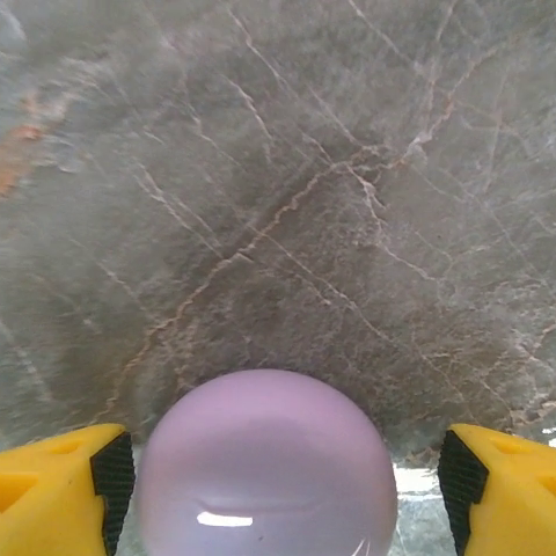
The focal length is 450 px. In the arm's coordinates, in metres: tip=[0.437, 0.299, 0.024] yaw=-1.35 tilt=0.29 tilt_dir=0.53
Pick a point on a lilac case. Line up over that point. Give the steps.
Lilac case: at (265, 462)
Spot straight below the gripper: (285, 444)
Error right in the picture ≈ -0.003 m
Error up in the picture ≈ 0.005 m (measured in the arm's xy plane; from this camera angle, the point appears below the landing spot)
Picture right, in the arm's axes = (cos(yaw), sin(yaw)) = (cos(-1.35), sin(-1.35)) = (0.219, -0.976)
Picture up, in the arm's axes = (-sin(yaw), cos(yaw)) = (0.976, 0.219)
Move = error right × picture right + error up × picture up = -0.003 × (0.219, -0.976) + 0.005 × (0.976, 0.219) = (0.004, 0.004) m
New position = tip + move = (0.437, 0.299) + (0.004, 0.004) = (0.441, 0.303) m
Distance to move = √(0.004² + 0.004²) = 0.006 m
Lined up to begin with (within 0.02 m)? 0.006 < 0.02, so yes
